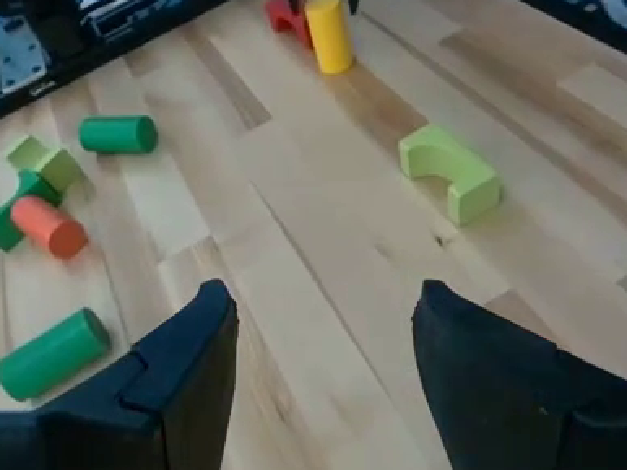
Were the yellow cylinder @ column 325, row 10 swapped with the green cylinder @ column 47, row 360, would the yellow cylinder @ column 325, row 10 move toward the right side of the frame?
no
Which side of the photo, top or bottom, should a crop start from so that the green cylinder @ column 47, row 360 disappears before the yellow cylinder @ column 325, row 10?
bottom
To get the yellow cylinder @ column 325, row 10 sliding toward the green cylinder @ column 47, row 360, which side of it do I hit, right or left, camera view?
right
